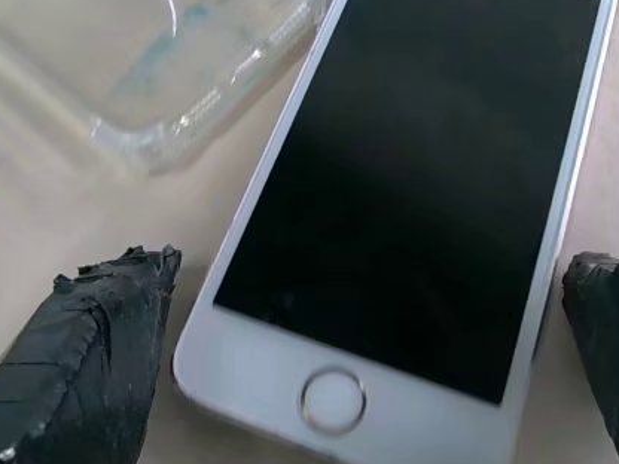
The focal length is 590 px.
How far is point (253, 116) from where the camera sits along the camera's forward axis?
0.119 m

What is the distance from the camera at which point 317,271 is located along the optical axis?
0.098 metres

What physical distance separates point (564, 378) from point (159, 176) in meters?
0.082

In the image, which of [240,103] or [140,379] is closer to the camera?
[140,379]

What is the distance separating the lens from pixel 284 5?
5.12 inches

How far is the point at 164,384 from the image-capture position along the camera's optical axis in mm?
99

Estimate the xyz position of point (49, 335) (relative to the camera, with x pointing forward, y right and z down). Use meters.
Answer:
(0.065, -0.029, 0.012)

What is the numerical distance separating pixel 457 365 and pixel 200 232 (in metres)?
0.052

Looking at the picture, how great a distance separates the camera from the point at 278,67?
0.124 meters

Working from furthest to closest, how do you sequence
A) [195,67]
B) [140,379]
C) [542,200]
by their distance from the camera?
[195,67] → [542,200] → [140,379]

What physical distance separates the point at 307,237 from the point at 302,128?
2.2 cm

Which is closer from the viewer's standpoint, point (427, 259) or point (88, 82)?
point (427, 259)

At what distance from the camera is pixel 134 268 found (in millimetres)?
84

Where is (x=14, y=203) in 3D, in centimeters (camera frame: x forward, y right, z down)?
(11.7, -5.9, -0.6)

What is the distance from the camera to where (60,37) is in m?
0.132

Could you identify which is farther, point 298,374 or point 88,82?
point 88,82

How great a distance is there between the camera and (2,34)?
0.439ft

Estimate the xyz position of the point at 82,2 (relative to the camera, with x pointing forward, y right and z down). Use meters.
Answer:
(0.136, -0.053, -0.054)

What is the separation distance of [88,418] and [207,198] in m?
0.057

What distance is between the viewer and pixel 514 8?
0.383ft

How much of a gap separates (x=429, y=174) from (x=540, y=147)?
0.069 feet

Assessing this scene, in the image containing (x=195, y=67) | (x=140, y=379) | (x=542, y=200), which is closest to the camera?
(x=140, y=379)

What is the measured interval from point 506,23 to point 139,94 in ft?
0.251
